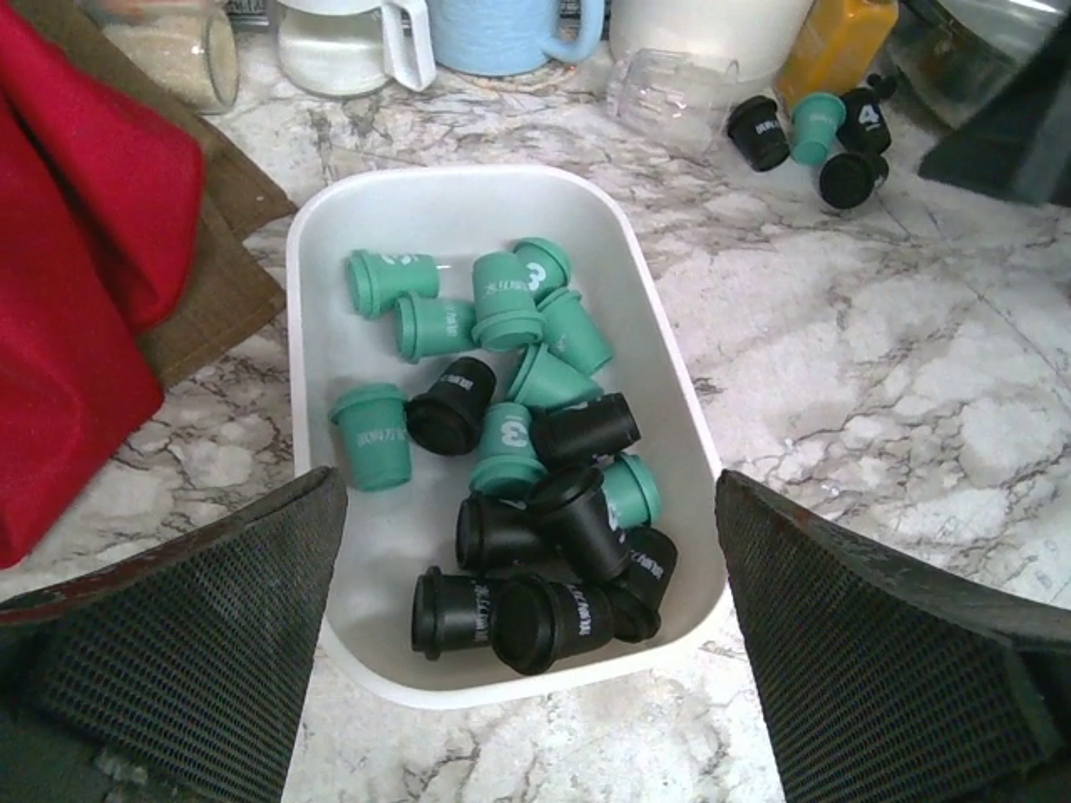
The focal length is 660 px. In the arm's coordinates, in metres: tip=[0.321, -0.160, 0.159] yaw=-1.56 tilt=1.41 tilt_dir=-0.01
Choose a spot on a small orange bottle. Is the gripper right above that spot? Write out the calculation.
Small orange bottle: at (842, 37)
Where the gripper would land: (475, 607)
Offset right in the image ≈ 0.226 m
Offset up in the image ≈ 0.372 m
Image right, in the arm's axes = (cos(yaw), sin(yaw)) = (cos(-1.56), sin(-1.56)) = (0.011, -1.000)
Image up, in the arm's axes = (-sin(yaw), cos(yaw)) = (1.000, 0.011)
Move = offset right · image right + offset up · image up = 0.226 · (0.011, -1.000) + 0.372 · (1.000, 0.011) = (0.374, -0.222) m
Target = tip + move = (0.321, -0.160) + (0.374, -0.222) = (0.695, -0.382) m
Length of the move = √(0.374² + (-0.222)²) = 0.435 m
Lined up (within 0.02 m)? 0.435 ≥ 0.02, so no
